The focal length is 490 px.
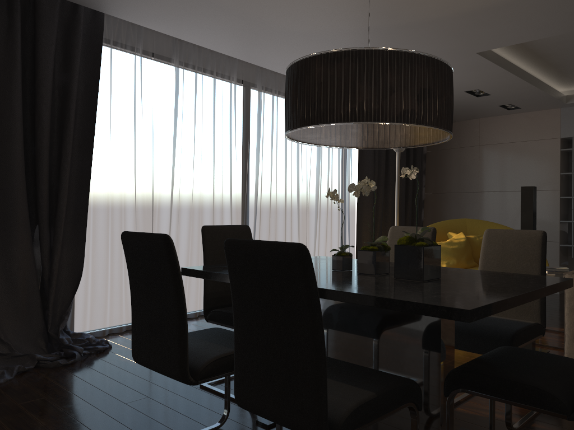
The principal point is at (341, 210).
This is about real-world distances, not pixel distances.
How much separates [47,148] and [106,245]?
0.92 metres

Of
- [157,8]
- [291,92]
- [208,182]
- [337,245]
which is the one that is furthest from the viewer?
[337,245]

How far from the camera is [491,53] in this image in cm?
467

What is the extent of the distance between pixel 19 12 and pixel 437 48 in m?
3.18

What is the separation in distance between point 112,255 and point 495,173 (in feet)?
17.2

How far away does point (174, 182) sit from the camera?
467 cm

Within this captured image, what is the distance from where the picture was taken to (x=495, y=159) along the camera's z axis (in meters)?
7.20

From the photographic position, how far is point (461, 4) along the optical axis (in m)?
3.40

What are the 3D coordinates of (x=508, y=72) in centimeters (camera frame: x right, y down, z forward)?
(170, -140, 500)

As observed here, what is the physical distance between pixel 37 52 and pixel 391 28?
258 cm

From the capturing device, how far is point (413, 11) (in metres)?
3.53

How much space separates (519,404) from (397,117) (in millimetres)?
1148

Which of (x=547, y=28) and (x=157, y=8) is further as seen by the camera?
(x=547, y=28)

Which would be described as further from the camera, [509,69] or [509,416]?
[509,69]

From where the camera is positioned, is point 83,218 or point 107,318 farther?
point 107,318

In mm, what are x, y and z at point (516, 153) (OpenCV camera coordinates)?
(2490, -802, 7000)

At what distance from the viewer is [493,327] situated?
2.46 m

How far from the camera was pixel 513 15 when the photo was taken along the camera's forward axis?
3.58 meters

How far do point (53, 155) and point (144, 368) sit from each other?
1.73 metres

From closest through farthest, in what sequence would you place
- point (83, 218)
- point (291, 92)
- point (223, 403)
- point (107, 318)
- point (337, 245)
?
point (291, 92) → point (223, 403) → point (83, 218) → point (107, 318) → point (337, 245)

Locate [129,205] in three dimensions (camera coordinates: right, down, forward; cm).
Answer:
(-183, -4, 427)

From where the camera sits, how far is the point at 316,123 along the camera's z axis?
206 cm

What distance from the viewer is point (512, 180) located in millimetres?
7032
